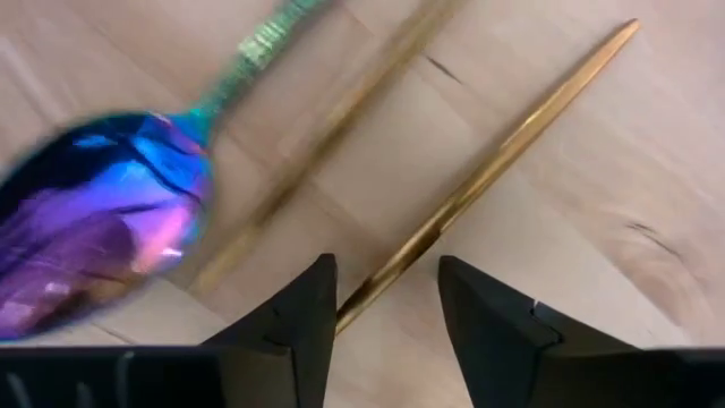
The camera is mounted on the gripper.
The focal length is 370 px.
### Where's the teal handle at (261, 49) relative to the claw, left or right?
left

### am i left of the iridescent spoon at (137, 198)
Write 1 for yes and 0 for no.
0

